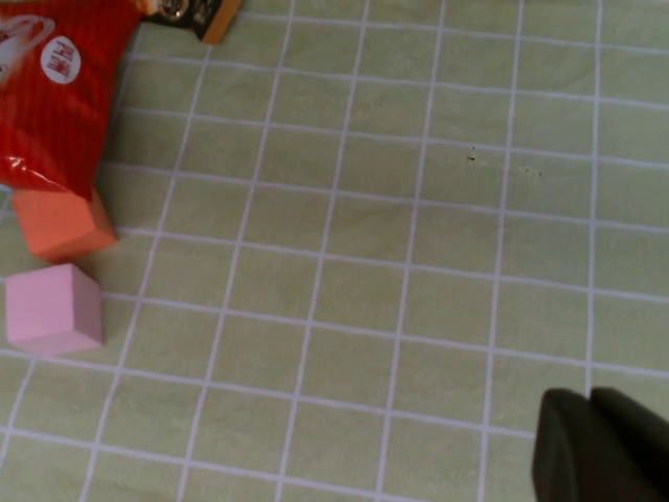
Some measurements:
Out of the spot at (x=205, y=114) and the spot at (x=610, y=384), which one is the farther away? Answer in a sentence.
I'd go with the spot at (x=205, y=114).
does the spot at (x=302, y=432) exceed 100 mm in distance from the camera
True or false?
True.
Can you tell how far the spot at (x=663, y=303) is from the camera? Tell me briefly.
335 mm or so.
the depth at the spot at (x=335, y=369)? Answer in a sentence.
The depth is 333 mm.
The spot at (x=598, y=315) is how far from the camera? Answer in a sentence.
Its depth is about 335 mm.
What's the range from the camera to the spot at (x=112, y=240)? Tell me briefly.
Somewhere near 361 mm.
